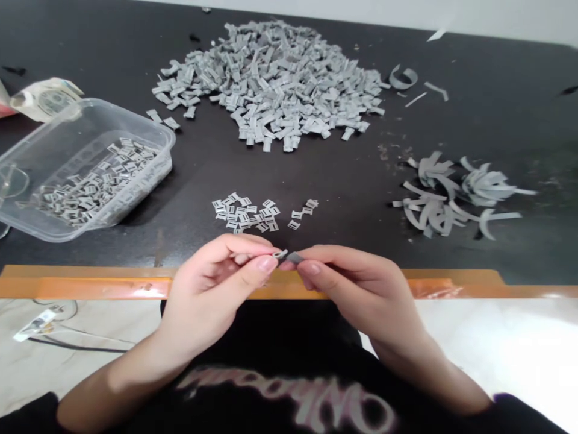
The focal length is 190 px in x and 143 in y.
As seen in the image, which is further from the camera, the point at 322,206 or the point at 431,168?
the point at 431,168

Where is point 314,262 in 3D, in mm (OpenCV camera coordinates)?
(17, 41, 133)

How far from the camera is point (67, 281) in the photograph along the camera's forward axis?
0.711 meters

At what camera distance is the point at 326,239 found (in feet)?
0.814

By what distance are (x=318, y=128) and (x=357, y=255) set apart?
0.243m

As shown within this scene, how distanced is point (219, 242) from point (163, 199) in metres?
0.144

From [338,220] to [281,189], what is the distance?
0.091m

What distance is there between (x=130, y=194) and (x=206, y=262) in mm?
148

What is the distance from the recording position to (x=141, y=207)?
205 mm

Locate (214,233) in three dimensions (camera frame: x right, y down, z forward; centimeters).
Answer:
(-9.0, 2.6, 21.5)

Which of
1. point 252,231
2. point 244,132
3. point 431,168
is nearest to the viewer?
point 252,231

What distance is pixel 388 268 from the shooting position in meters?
0.142

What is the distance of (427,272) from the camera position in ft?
0.864

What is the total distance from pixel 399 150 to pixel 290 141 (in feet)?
0.539

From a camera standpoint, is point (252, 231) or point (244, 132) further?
point (244, 132)

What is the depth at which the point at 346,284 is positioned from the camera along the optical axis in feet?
0.435

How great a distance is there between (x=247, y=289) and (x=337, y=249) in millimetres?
73

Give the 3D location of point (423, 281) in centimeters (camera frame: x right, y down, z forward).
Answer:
(16.0, 10.5, 26.2)

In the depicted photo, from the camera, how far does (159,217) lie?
20.5 cm

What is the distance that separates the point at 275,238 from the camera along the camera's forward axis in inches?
9.14

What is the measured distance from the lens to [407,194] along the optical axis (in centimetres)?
29.2

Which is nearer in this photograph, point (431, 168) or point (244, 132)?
point (244, 132)

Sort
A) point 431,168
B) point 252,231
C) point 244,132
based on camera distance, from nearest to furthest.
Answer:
point 252,231
point 244,132
point 431,168
